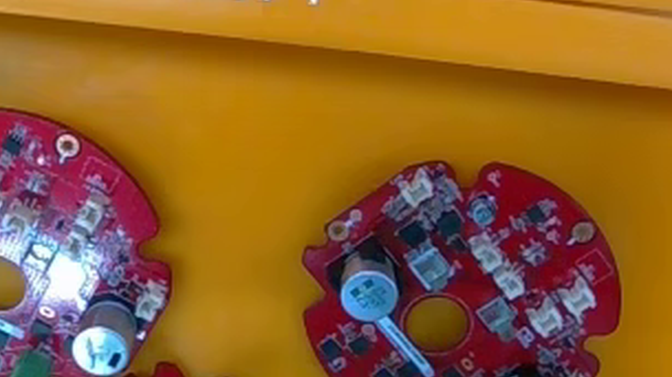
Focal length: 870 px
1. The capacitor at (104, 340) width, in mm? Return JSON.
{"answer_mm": 16}
